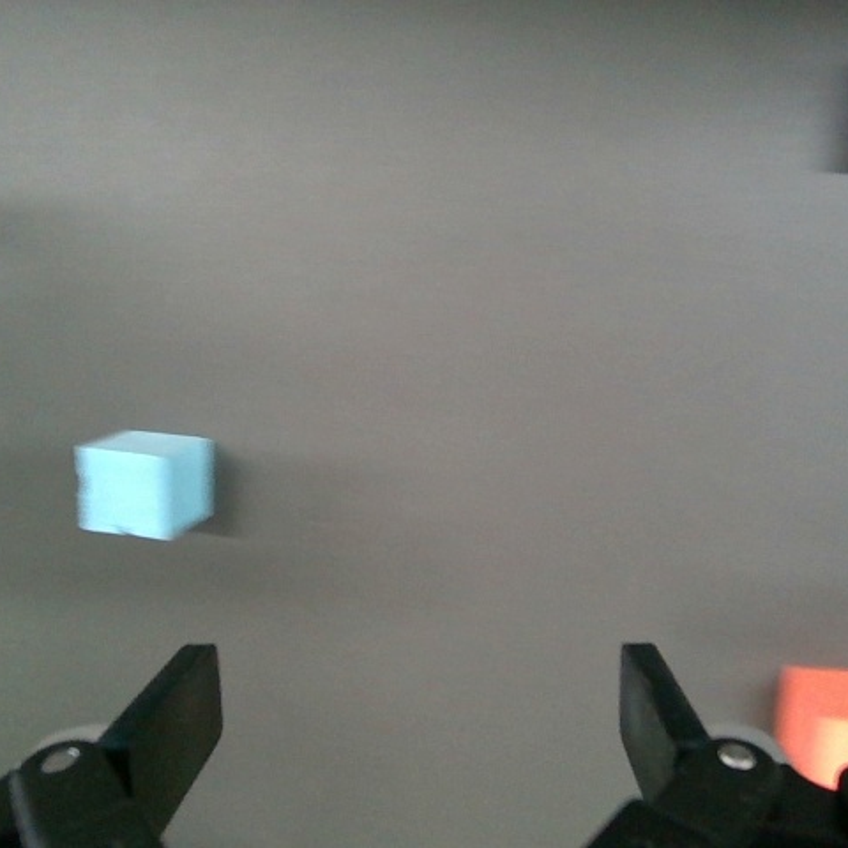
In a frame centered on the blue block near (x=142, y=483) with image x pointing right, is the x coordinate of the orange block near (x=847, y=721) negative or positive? positive
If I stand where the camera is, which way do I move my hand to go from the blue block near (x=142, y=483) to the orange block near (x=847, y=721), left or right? right
